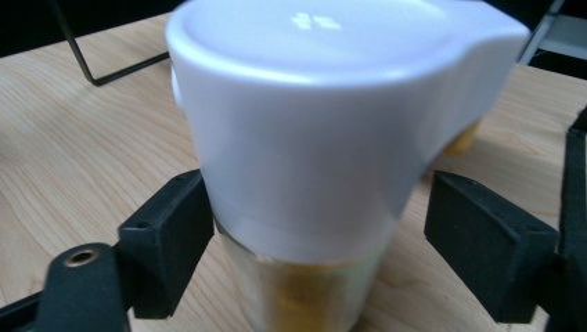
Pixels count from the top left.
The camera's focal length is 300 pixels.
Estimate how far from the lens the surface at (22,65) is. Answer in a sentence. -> The surface at (22,65) sits about 0.258 metres away.
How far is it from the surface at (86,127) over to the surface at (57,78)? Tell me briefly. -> 0.087 metres or so.
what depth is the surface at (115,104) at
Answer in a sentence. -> The depth is 0.217 metres.
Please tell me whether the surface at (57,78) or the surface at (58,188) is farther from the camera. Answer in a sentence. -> My answer is the surface at (57,78).
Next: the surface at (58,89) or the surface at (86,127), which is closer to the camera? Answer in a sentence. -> The surface at (86,127) is in front.
